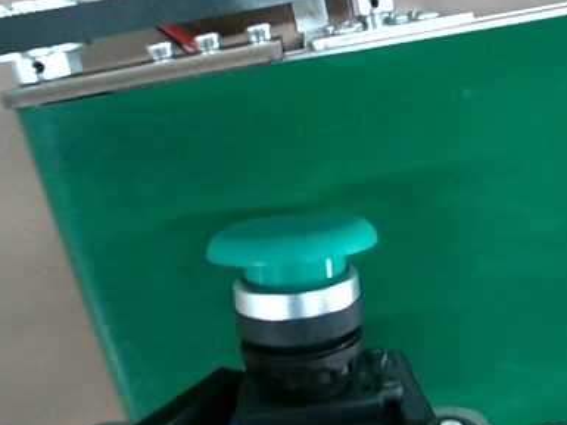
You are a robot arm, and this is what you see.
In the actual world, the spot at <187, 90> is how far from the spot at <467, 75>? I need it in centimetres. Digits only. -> 7.9
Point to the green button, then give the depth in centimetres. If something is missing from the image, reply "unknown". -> <293, 294>, 12.5 centimeters
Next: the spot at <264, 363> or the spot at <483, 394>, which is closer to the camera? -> spot at <264, 363>
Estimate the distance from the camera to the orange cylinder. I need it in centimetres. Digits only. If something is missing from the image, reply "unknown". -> unknown
